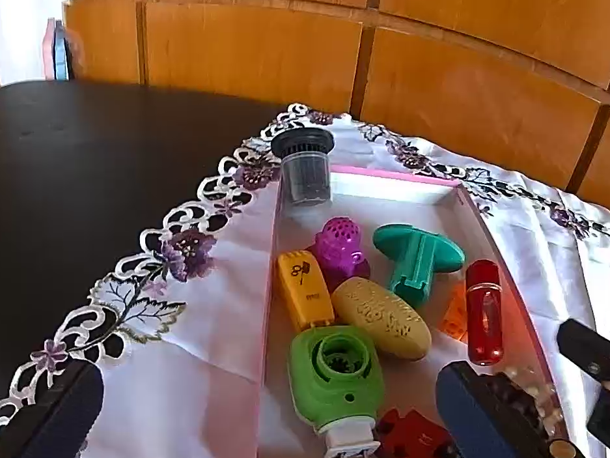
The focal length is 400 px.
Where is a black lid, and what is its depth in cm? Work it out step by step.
Position in the image: (295, 141)
Opposite edges: (271, 145), (333, 138)
Size in the image = √((333 − 271)² + (145 − 138)²) = 62 px
Physical size ≈ 5.7 cm
Depth = focal length × physical size ÷ size in the image = 400 × 5.7 ÷ 62 = 36.8 cm
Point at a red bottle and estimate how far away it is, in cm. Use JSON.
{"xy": [483, 273], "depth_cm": 24.9}
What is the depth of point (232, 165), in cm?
43.1
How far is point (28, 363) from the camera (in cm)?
23.0
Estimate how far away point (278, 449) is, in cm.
20.0
